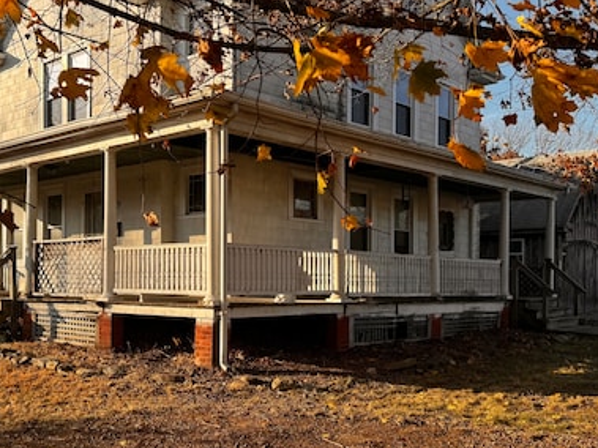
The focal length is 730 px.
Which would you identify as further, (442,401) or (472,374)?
(472,374)

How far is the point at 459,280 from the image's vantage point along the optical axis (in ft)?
55.7

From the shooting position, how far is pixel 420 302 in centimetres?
1547

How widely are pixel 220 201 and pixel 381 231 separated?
7.76 meters

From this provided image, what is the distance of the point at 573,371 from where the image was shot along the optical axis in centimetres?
1294

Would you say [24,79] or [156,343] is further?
[24,79]

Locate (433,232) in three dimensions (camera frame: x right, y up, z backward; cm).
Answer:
(285, -20, -1585)

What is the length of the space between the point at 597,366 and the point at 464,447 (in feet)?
25.5

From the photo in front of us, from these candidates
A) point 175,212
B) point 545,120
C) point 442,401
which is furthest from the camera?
point 175,212

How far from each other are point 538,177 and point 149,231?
409 inches

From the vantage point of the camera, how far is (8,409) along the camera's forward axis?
8.16m

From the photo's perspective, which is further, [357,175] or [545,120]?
[357,175]

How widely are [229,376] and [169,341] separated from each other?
310cm

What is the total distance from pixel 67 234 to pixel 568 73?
16710 millimetres

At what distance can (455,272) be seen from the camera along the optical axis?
16888mm

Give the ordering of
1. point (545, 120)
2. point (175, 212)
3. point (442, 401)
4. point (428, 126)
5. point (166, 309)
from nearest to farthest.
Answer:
point (545, 120) → point (442, 401) → point (166, 309) → point (175, 212) → point (428, 126)

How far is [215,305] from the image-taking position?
11310 millimetres

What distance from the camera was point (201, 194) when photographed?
51.5 ft

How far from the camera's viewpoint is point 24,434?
6.91 meters

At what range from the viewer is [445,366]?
42.5ft

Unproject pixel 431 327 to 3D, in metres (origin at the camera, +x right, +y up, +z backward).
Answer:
(2.88, -2.27, -16.06)

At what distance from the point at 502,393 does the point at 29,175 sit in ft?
32.5

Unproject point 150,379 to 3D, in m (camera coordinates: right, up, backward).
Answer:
(-2.16, -2.26, -10.35)
